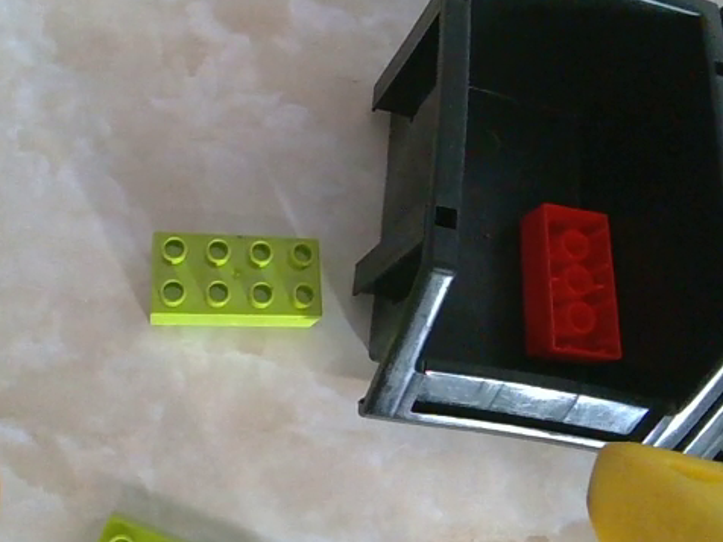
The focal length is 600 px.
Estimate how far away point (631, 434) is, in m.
0.221
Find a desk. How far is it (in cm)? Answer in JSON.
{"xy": [40, 66], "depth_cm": 25.4}
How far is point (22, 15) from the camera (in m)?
0.260
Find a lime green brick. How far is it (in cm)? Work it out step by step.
Position in the image: (234, 280)
Endpoints: (153, 278), (320, 282)
Size in pixels = √((320 - 153)² + (282 - 278)²) = 167 px
Actual size ≈ 6.2 cm
Depth = focal length · actual size / size in pixels = 600 · 6.2 / 167 = 22.3 cm
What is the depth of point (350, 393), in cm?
23.7
